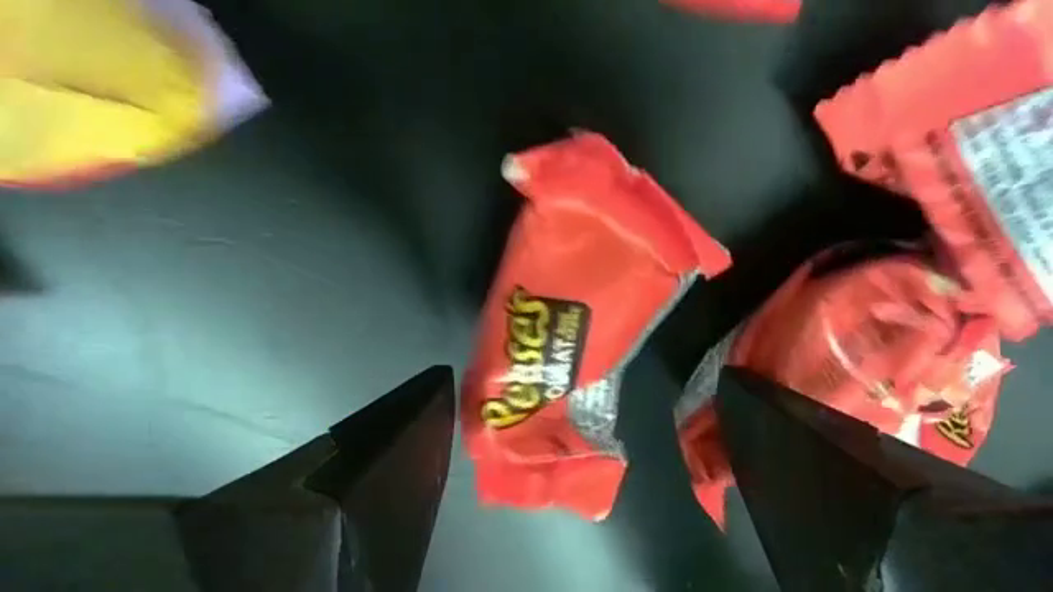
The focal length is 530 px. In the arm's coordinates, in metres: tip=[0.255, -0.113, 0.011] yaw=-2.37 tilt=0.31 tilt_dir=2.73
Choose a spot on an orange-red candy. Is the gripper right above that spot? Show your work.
Orange-red candy: pixel (568, 370)
Going straight down, the gripper lands at: (584, 388)
Error right in the image ≈ -0.005 m
Error up in the image ≈ 0.012 m
Image right, in the arm's axes = (cos(yaw), sin(yaw)) = (cos(-2.37), sin(-2.37)) = (-0.717, -0.697)
Image up, in the arm's axes = (-sin(yaw), cos(yaw)) = (0.697, -0.717)
Move = error right × image right + error up × image up = -0.005 × (-0.717, -0.697) + 0.012 × (0.697, -0.717) = (0.012, -0.005) m
Goal = tip + move = (0.255, -0.113) + (0.012, -0.005) = (0.267, -0.118) m
Length of the move = √(0.012² + (-0.005)²) = 0.013 m
Lined up (within 0.02 m)? 0.013 < 0.02, so yes
